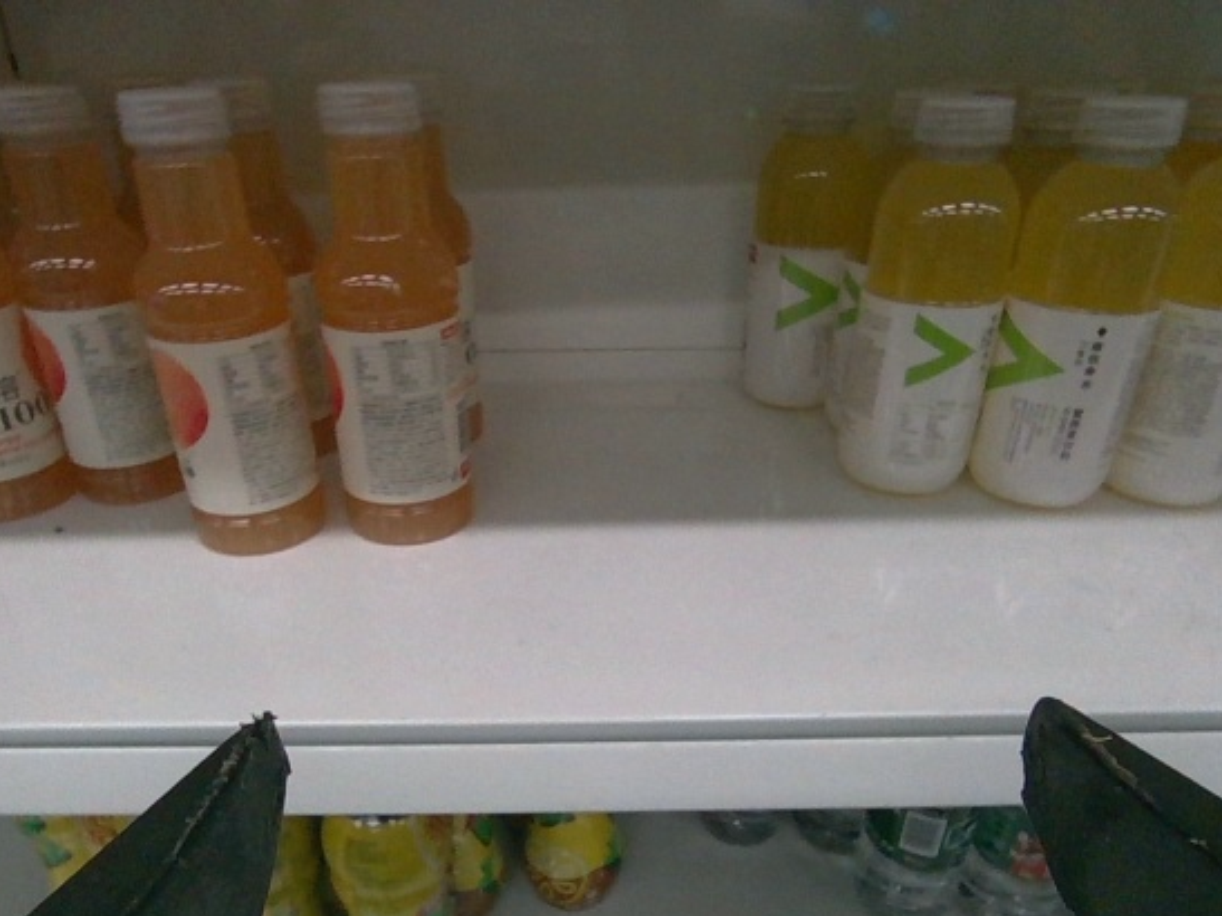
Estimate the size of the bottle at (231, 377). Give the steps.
Actual size ≈ 19.4 cm
Endpoints: (163, 89), (273, 550)
Size in the image = √((273 − 163)² + (550 − 89)²) = 474 px
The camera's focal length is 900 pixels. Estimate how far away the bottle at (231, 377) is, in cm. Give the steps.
Distance from the camera = focal length × actual size ÷ size in the image = 900 × 19.4 ÷ 474 = 36.8 cm
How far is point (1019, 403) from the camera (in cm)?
42.3
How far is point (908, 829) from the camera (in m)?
0.538
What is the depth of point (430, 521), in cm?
42.5
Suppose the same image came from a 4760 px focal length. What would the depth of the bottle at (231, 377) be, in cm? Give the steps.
Distance from the camera = focal length × actual size ÷ size in the image = 4760 × 19.4 ÷ 474 = 194.8 cm
